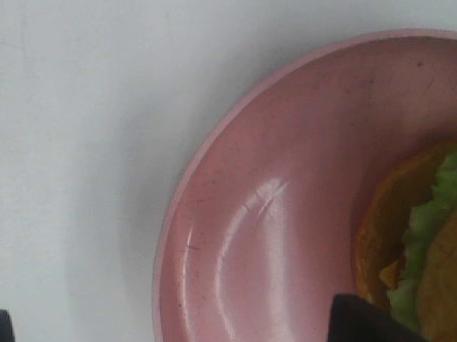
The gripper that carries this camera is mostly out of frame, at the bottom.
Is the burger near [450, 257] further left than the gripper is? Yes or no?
No
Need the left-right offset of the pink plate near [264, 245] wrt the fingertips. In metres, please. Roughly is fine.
Right: 0.05 meters
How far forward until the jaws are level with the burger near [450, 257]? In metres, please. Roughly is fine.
Approx. 0.05 meters
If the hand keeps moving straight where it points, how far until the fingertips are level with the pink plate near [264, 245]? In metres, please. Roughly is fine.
Approx. 0.11 meters
